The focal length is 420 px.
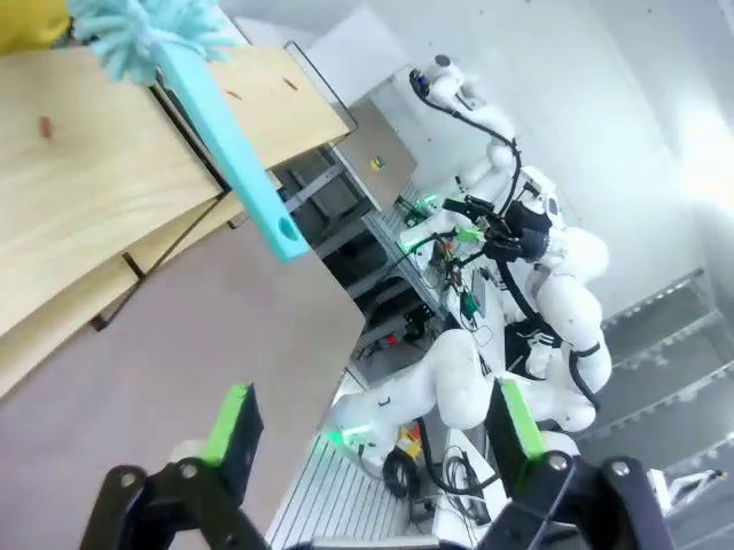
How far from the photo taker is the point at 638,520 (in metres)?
0.068

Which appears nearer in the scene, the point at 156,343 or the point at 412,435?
the point at 156,343

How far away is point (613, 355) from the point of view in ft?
10.823

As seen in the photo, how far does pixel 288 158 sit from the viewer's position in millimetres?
486

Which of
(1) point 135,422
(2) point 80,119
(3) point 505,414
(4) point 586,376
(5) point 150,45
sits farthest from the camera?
(4) point 586,376

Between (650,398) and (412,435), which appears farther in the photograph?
(650,398)

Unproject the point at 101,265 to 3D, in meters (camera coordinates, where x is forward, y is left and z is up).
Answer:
(0.230, 0.170, 0.010)

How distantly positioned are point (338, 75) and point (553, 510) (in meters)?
2.369

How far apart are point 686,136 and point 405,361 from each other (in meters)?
2.727

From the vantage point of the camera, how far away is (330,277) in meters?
1.091

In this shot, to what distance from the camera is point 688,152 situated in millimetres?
2330

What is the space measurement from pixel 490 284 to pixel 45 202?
112.58 inches

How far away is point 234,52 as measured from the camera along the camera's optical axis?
0.498m

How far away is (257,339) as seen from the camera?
777 millimetres

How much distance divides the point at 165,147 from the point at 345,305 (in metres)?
0.798

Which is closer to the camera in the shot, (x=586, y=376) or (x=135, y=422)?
(x=135, y=422)

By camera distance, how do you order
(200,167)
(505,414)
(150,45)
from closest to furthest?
(505,414) → (150,45) → (200,167)

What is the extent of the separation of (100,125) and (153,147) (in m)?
0.052

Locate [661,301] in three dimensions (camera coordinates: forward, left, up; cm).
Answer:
(331.1, -282.4, -20.0)

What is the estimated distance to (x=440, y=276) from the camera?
227.1cm

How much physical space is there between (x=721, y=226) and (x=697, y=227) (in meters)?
0.556

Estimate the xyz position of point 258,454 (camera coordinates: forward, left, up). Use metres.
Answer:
(0.646, 0.183, -0.292)

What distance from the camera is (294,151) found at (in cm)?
50.2
